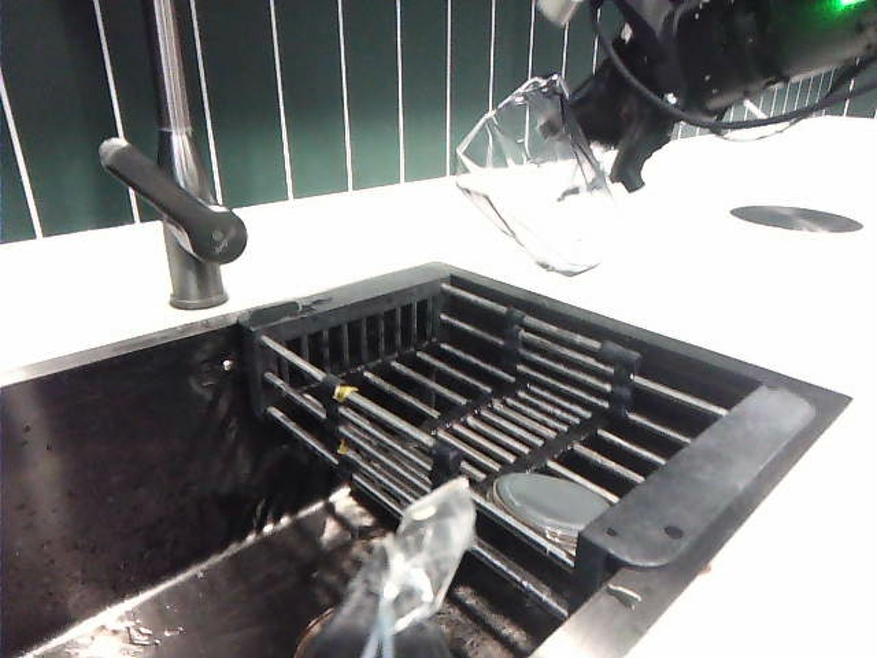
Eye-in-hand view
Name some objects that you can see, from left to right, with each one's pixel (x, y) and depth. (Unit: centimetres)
black faucet: [200, 235], 44.9 cm
black sink: [219, 492], 51.9 cm
black dish rack: [409, 383], 56.8 cm
gray round lid: [561, 509], 36.9 cm
gray round lid: [789, 218], 85.7 cm

